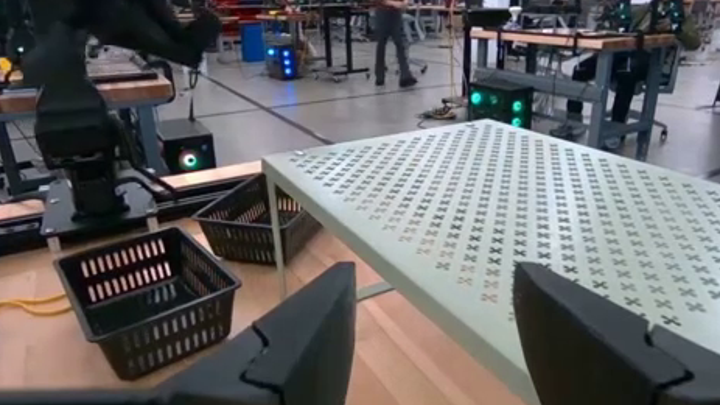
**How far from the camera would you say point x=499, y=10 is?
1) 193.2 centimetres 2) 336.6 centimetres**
2

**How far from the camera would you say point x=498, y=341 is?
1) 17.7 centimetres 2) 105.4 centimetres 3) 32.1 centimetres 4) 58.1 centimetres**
1

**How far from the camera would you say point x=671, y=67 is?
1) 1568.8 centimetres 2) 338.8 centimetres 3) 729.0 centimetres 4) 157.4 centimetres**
2

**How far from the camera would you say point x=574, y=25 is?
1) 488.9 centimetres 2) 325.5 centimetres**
2

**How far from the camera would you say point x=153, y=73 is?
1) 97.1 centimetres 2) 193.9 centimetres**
2

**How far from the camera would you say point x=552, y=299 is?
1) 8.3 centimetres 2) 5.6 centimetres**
1

